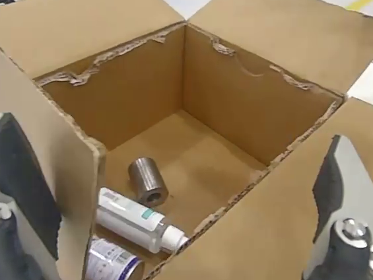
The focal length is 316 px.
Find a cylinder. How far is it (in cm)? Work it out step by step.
Pixel: (150, 181)
Edges: (136, 158), (157, 205)
Size in pixels = √((157 − 136)² + (205 − 158)²) = 51 px
Real size ≈ 6.4 cm
Distance from the camera = focal length × real size ÷ size in pixels = 316 × 6.4 ÷ 51 = 39.7 cm
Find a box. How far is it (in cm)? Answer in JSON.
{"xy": [289, 39], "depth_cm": 38.5}
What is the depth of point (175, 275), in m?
0.182
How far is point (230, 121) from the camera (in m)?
0.456
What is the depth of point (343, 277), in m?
0.073
